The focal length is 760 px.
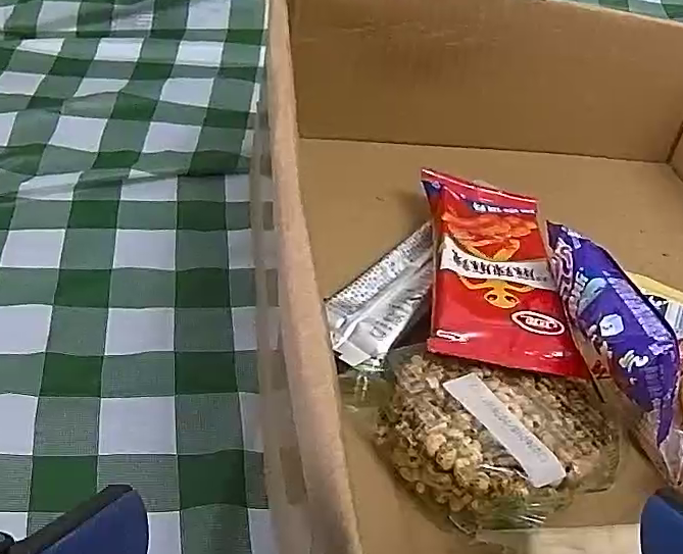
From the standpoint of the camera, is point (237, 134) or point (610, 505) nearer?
point (610, 505)

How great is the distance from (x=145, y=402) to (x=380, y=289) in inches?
4.54

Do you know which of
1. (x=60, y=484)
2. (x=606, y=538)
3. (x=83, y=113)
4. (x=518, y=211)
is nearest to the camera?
(x=606, y=538)

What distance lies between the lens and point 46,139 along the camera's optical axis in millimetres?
450

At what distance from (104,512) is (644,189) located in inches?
16.14

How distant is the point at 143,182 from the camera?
17.36 inches

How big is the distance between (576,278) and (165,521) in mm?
192

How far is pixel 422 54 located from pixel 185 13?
24.5cm

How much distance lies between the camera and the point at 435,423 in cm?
26.2

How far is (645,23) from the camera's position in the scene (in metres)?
0.404

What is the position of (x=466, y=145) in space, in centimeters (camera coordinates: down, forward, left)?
(-8.1, 45.4, -7.5)

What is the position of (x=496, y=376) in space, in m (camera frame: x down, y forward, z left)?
(0.038, 0.280, -0.058)

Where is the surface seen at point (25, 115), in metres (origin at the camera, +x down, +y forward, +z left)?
(-0.107, 0.463, 0.209)

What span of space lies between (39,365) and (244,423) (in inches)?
3.98

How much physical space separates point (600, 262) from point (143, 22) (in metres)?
0.411

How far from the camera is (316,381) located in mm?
168

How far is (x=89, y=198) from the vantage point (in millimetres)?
423

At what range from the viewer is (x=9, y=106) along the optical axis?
0.468m

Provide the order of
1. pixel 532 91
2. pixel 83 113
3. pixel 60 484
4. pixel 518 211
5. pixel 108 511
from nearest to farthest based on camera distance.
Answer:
pixel 108 511 → pixel 60 484 → pixel 518 211 → pixel 532 91 → pixel 83 113

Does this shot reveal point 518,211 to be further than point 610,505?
Yes

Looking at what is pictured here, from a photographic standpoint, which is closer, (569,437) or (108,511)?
(108,511)

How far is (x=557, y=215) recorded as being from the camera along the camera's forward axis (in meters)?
0.415

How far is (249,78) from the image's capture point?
52.5 cm
